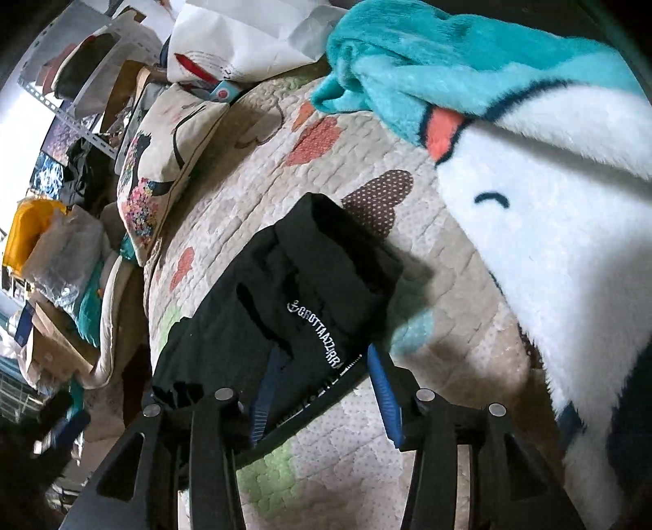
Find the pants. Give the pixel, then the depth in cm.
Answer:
(293, 285), 18.7 cm

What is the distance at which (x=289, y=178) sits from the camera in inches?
12.11

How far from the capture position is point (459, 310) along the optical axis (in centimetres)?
14.2

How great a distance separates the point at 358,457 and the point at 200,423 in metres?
0.123

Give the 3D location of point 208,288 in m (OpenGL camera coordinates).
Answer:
(-0.164, -0.010, -0.335)

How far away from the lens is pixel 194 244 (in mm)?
419

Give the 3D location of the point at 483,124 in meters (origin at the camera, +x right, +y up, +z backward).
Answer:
(0.101, 0.099, -0.111)

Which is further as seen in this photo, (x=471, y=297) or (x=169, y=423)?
(x=471, y=297)

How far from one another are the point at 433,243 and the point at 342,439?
155 mm

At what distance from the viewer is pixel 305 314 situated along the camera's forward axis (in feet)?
0.593

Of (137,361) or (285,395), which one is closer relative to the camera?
(285,395)

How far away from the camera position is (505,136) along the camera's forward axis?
98mm

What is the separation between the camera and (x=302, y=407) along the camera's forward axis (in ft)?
0.542

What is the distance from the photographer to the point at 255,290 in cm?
20.3

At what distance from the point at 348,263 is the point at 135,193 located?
1.652ft

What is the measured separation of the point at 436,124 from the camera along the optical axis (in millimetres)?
152

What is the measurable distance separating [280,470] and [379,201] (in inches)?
9.73

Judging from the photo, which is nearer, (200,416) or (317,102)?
(200,416)

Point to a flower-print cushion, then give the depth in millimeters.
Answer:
[163,163], 367 millimeters
